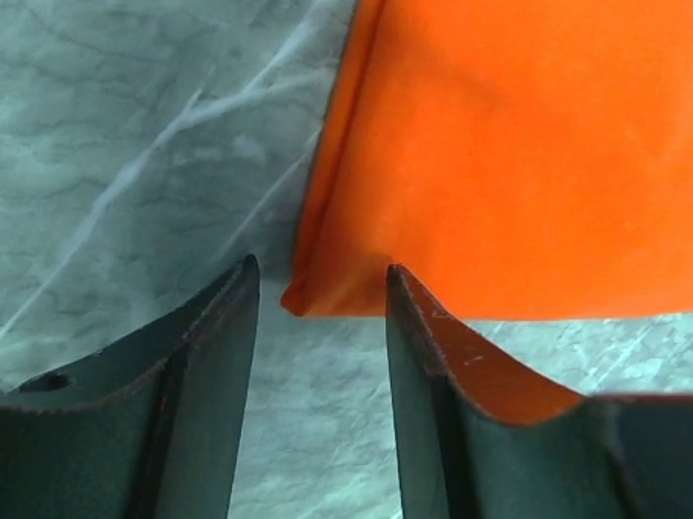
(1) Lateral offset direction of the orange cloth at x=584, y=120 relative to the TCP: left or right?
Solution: Right, no doubt.
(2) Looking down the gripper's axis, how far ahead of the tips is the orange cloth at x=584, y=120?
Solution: The orange cloth at x=584, y=120: 1.8 inches.
